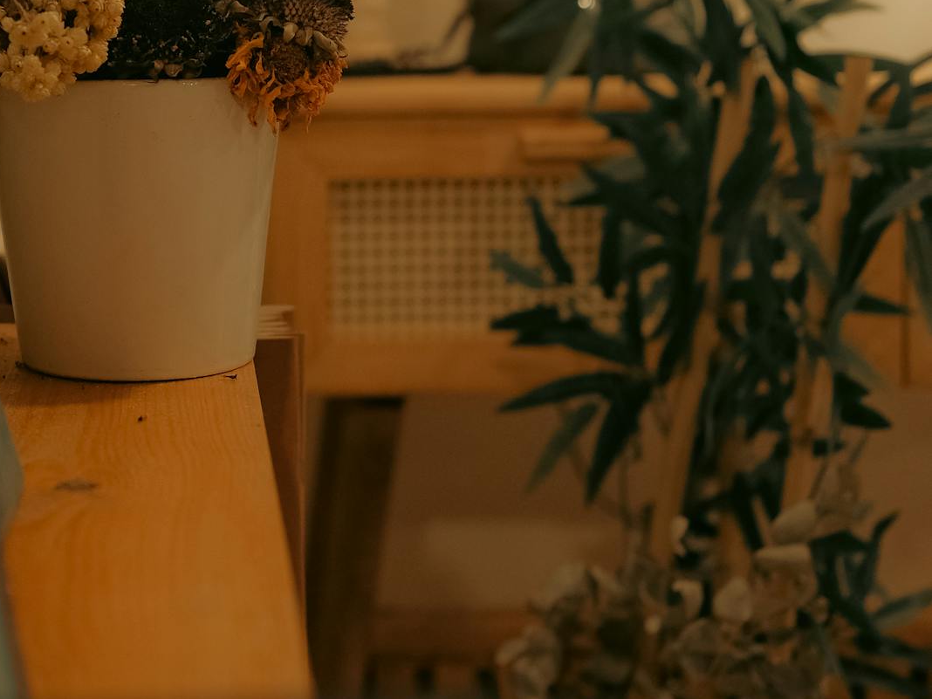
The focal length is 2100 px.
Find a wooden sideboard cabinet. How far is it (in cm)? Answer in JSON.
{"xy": [443, 225], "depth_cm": 185.0}
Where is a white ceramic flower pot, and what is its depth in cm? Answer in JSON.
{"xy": [133, 228], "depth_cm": 99.3}
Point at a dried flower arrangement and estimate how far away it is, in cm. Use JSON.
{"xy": [115, 6], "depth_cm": 95.7}
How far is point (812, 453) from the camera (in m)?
1.594
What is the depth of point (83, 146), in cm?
98.7
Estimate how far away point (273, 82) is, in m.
0.983
